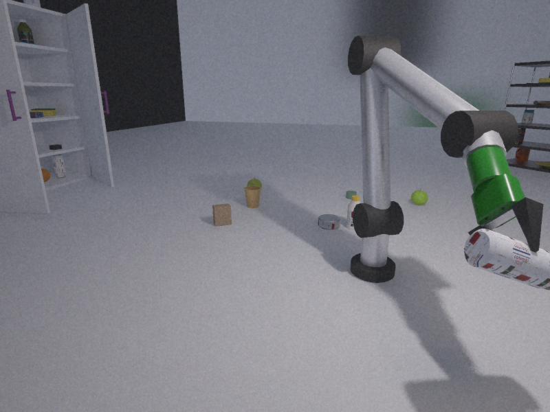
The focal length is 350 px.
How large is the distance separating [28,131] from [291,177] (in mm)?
1300

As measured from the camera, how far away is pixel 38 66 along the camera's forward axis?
194.1 centimetres

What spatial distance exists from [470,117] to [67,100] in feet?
6.762

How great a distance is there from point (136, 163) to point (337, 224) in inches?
69.74

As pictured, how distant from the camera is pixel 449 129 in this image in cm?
71.1

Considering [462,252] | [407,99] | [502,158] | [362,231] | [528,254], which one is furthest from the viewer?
[462,252]

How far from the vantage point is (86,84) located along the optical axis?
180.7 cm

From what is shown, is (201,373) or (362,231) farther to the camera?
(362,231)

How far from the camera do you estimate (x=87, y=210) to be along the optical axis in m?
1.492

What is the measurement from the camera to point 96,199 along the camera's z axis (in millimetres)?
1646

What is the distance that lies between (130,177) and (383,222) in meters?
1.663

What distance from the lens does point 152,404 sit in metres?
0.565

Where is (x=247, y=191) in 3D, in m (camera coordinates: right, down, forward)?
(-0.117, -0.064, 1.500)

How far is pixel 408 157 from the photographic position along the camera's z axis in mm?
2764

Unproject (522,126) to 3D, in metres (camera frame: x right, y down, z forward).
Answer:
(1.670, -0.535, 2.337)

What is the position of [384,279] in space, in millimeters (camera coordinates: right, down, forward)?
(292, 195, 925)

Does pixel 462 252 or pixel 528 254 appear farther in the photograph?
pixel 462 252

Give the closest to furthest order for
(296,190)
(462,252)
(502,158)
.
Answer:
1. (502,158)
2. (462,252)
3. (296,190)

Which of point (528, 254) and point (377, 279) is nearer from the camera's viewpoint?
point (528, 254)

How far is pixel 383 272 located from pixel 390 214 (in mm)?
156

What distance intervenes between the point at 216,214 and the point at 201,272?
1.177ft

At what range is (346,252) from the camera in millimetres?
1108

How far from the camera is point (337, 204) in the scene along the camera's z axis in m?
1.589
